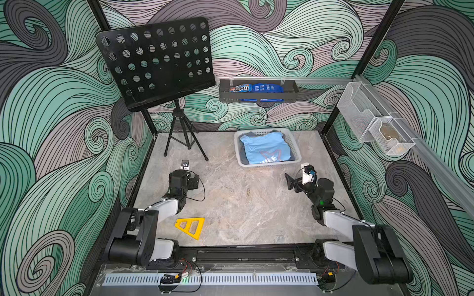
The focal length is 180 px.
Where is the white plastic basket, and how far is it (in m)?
(296, 156), 1.008 m
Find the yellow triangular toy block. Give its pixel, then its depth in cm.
(191, 225), 84.1 cm
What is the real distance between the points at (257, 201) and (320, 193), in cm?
33.9
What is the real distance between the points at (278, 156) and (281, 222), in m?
0.34
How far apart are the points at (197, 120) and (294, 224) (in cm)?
85.1
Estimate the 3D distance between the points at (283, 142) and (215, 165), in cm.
43.1
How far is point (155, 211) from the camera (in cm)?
49.9
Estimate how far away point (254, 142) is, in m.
1.07
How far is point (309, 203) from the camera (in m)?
0.91
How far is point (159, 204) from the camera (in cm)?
55.9
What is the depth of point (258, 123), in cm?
123.5
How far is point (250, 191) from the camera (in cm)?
95.9
